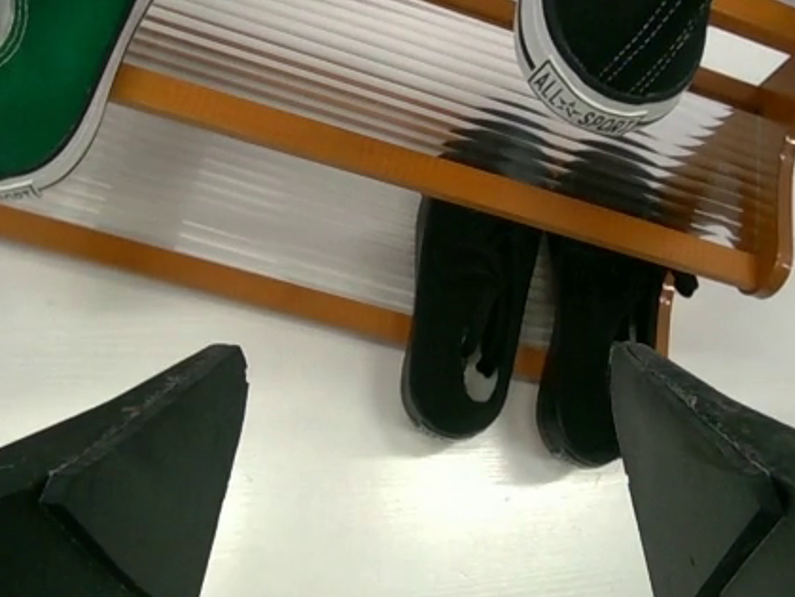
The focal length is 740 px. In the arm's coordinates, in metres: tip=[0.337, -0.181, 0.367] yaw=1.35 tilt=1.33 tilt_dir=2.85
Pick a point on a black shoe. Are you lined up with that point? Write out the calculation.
Black shoe: at (477, 256)
Where the gripper would land, going straight down: (292, 531)
Error right in the picture ~ 0.093 m
Error up in the picture ~ 0.156 m
Picture right, in the arm's axes = (cos(yaw), sin(yaw)) = (cos(1.35), sin(1.35)) = (0.219, 0.976)
Picture up, in the arm's axes = (-sin(yaw), cos(yaw)) = (-0.976, 0.219)
Move = error right * picture right + error up * picture up = 0.093 * (0.219, 0.976) + 0.156 * (-0.976, 0.219) = (-0.132, 0.125) m
New position = tip + move = (0.337, -0.181) + (-0.132, 0.125) = (0.205, -0.056) m
Distance to move = sqrt((-0.132)**2 + 0.125**2) = 0.182 m
Lined up (within 0.02 m)? 0.182 >= 0.02, so no
